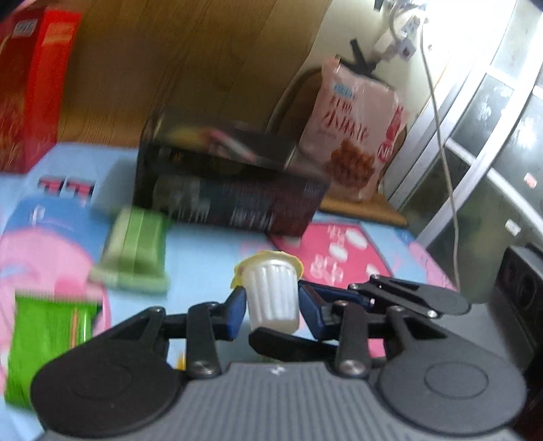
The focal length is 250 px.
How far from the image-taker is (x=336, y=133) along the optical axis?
399 mm

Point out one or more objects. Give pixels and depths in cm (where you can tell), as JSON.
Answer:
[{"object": "small white ribbed jelly cup", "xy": [272, 295], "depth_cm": 13.9}, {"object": "dark box", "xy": [231, 190], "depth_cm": 23.7}, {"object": "pale green packet", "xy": [136, 248], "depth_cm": 17.1}, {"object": "cartoon tablecloth", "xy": [204, 258], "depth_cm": 22.3}, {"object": "pink snack bag", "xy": [356, 136], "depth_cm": 40.8}, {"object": "bright green packet", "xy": [48, 339]}]

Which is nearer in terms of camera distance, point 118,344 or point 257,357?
point 118,344

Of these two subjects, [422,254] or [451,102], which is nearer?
[422,254]

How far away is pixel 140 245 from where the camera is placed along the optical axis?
17.6cm

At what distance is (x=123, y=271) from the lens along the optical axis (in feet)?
0.534

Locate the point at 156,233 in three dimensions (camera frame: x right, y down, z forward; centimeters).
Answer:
(-10.1, 0.1, 19.4)

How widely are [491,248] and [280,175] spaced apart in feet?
1.764

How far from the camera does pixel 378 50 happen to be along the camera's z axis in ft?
1.215

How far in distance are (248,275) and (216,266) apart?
8.5 centimetres

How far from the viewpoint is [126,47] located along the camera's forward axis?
9.09 inches

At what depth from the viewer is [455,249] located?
0.400 m

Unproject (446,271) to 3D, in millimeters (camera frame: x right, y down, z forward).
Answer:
(412, 94, 513)

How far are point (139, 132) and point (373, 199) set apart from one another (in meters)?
0.508

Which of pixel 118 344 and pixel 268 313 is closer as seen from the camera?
pixel 118 344

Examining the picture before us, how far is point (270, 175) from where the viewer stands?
241 mm

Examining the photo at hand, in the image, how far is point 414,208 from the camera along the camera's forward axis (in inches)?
25.52

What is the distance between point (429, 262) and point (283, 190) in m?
0.376
